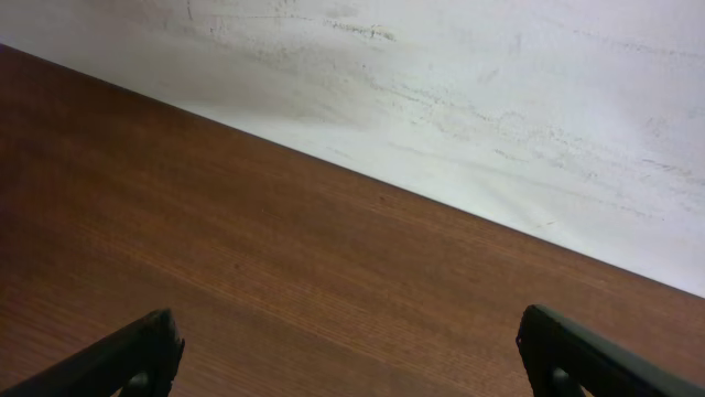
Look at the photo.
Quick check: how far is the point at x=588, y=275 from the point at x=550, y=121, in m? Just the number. 0.197
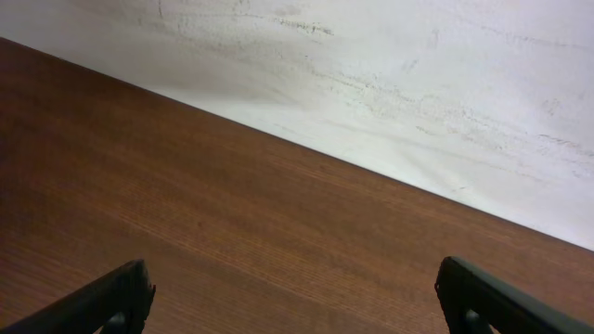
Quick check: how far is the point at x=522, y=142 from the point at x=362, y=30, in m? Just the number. 0.145
